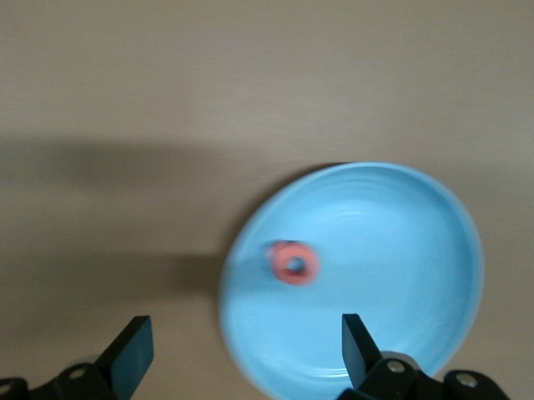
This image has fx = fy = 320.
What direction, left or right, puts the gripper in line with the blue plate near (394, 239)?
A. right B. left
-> A.
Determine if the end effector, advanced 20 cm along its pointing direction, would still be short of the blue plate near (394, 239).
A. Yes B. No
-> B.
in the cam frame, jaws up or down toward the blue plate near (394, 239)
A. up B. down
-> A.
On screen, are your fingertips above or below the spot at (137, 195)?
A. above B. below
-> B.
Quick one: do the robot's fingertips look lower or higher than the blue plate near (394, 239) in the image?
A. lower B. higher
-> A.
